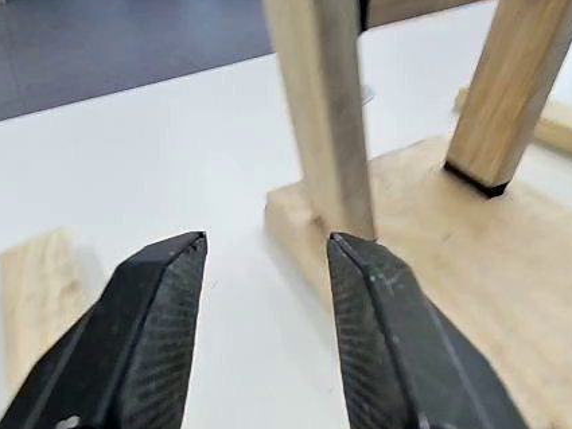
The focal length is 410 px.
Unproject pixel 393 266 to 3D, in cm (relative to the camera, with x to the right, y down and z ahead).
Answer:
(2.0, 1.0, 7.6)

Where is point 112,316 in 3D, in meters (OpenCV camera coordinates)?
(-0.027, 0.016, 0.063)

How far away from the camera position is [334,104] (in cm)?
15.1

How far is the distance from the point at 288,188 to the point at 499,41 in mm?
131

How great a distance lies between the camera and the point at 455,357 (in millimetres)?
59

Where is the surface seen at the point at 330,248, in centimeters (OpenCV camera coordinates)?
(1.1, 0.8, 9.7)

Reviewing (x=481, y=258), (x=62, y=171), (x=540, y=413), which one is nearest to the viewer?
(x=540, y=413)

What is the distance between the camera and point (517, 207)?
225mm

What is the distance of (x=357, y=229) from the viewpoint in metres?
0.192

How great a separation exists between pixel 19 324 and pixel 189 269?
139mm

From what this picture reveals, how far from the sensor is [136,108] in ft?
1.262

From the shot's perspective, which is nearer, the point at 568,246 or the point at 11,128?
the point at 568,246

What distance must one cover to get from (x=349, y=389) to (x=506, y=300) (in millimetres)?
127

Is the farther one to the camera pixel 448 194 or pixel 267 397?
pixel 448 194

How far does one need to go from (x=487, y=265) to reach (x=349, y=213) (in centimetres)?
7.0

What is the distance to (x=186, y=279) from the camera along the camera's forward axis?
83mm

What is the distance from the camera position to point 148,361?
62mm

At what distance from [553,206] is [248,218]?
0.568ft

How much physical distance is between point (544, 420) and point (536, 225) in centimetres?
10.8

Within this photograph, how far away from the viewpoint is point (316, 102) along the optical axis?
0.154 metres

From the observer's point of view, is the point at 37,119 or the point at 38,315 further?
the point at 37,119

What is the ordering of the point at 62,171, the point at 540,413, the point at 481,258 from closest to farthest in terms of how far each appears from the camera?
the point at 540,413 < the point at 481,258 < the point at 62,171

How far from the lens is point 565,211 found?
221 millimetres
